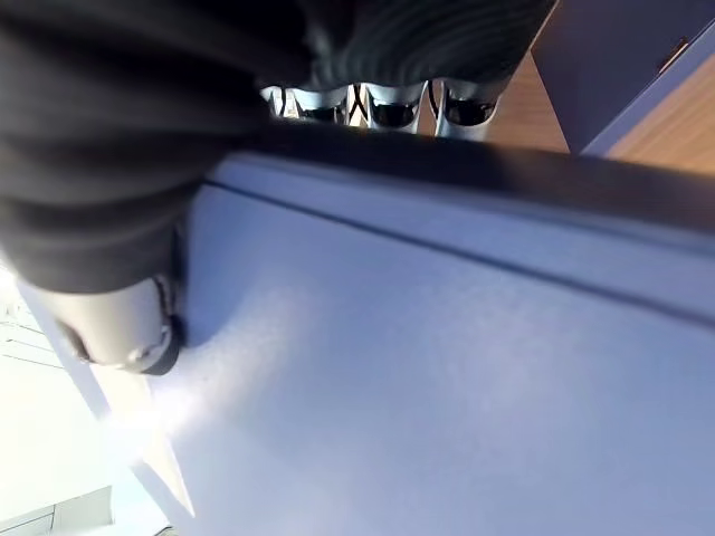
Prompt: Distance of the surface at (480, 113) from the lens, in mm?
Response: 108 millimeters

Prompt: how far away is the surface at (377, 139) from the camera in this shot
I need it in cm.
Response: 6.6 centimeters

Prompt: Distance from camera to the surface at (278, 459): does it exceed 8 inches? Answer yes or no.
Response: No

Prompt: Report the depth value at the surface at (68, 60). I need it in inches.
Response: 1.7 inches

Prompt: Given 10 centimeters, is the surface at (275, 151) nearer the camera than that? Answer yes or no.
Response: Yes

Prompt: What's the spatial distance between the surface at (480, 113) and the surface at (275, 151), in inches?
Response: 3.1 inches

